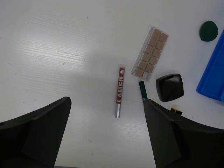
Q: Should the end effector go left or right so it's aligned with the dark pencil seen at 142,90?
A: Right.
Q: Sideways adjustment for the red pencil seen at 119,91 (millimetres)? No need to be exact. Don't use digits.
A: Right by twenty-five millimetres.
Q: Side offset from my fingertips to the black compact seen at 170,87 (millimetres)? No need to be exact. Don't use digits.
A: Right by one hundred fifty-six millimetres.
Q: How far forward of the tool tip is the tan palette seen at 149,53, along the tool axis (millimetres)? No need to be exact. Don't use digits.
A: One hundred ninety-eight millimetres.
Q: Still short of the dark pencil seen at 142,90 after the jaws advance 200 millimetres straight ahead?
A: No.
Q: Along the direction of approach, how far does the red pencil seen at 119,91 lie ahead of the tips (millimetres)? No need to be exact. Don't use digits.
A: One hundred twenty-five millimetres.
